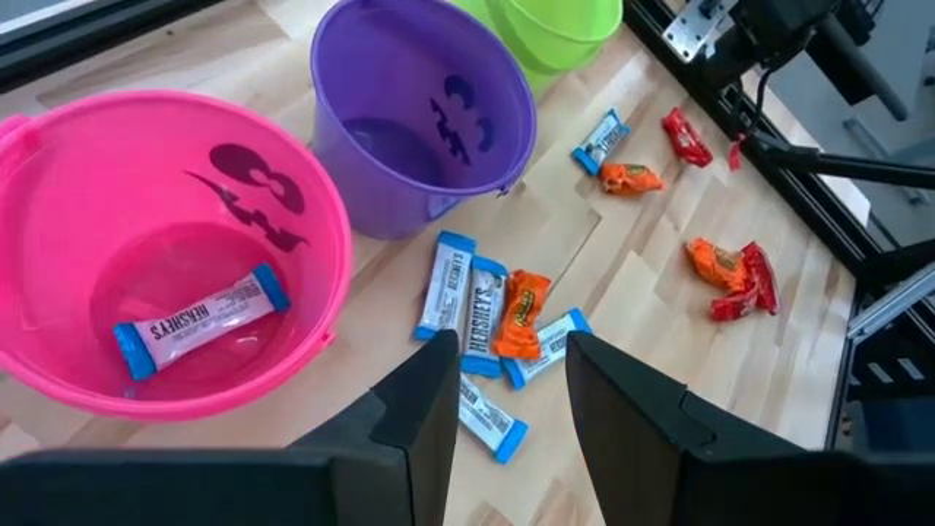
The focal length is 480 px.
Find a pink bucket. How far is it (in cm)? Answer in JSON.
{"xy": [88, 233], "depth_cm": 25.1}
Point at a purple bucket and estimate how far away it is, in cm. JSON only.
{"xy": [424, 119], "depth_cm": 39.4}
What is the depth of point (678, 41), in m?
0.611
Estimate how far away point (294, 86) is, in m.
0.376
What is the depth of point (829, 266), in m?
0.644
